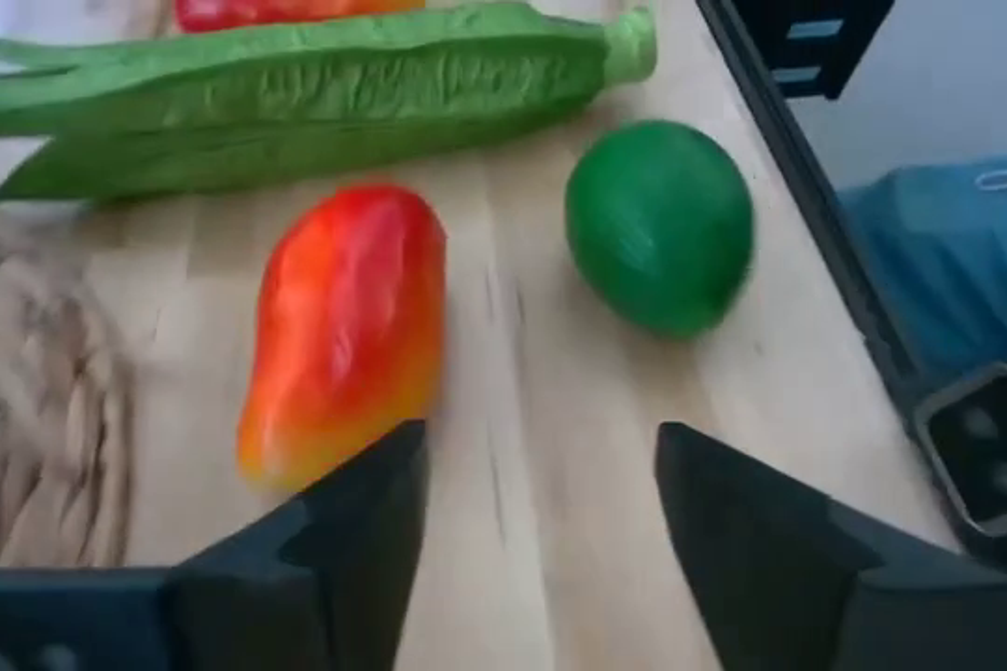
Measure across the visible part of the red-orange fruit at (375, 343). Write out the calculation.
Real size ≈ 6.0 cm
Endpoints: (256, 326), (442, 354)
Size in pixels = √((442 − 256)² + (354 − 326)²) = 188 px
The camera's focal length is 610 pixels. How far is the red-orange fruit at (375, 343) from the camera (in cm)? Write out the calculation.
Distance = focal length × real size ÷ size in pixels = 610 × 6.0 ÷ 188 = 19.5 cm
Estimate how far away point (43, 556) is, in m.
0.19
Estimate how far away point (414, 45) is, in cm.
24.6
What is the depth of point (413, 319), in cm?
19.2
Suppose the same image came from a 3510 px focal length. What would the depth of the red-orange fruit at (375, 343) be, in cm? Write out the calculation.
Distance = focal length × real size ÷ size in pixels = 3510 × 6.0 ÷ 188 = 112.0 cm
